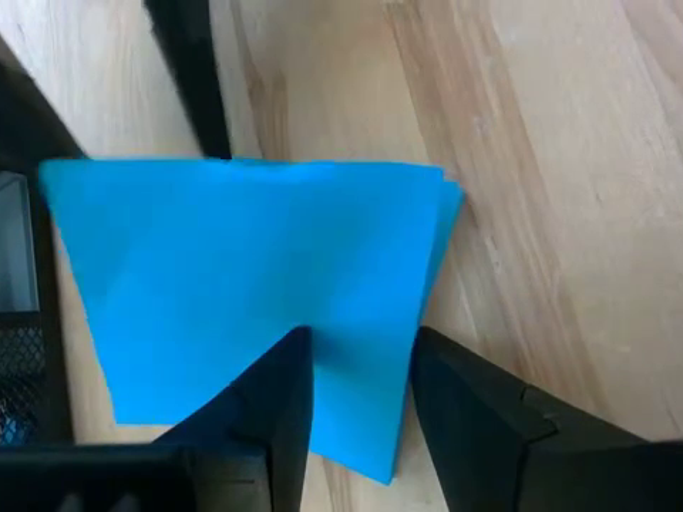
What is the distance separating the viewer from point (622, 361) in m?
0.091

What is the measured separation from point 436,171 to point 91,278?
8.5cm

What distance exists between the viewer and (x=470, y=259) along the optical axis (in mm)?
105

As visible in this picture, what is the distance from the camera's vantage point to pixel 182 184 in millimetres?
103

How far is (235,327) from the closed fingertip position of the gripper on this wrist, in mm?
30

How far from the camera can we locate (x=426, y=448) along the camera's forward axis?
0.348 ft

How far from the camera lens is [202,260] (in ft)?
0.357

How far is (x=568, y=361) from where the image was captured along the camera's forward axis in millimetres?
95

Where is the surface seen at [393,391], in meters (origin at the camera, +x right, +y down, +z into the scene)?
(0.011, 0.030, 0.103)

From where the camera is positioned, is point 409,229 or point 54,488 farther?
point 409,229

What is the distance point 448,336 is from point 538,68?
0.061 metres

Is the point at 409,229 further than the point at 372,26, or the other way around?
the point at 372,26

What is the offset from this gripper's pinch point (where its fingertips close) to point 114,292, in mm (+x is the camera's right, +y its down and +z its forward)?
(-60, -11, 1)

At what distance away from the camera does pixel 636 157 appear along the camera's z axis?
0.092 metres

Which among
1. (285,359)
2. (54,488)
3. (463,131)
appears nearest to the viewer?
(54,488)

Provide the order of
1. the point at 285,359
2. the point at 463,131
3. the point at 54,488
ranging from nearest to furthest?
the point at 54,488, the point at 285,359, the point at 463,131

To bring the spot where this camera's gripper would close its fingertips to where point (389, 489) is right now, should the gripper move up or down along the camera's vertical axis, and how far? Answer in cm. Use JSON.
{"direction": "down", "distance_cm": 3.6}

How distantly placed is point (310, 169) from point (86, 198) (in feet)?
0.167

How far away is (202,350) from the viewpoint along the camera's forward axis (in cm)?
11.6

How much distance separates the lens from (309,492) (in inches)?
4.67

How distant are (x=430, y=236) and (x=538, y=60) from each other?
4.5cm

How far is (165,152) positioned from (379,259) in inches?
3.64

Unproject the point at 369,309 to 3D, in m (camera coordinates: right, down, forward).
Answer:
(0.006, 0.012, 0.102)

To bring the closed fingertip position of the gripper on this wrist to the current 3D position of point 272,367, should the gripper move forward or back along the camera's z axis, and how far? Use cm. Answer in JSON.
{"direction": "back", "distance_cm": 2.9}

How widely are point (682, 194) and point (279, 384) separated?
8.1 cm

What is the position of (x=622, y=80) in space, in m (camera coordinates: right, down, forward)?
(0.055, -0.035, 0.094)
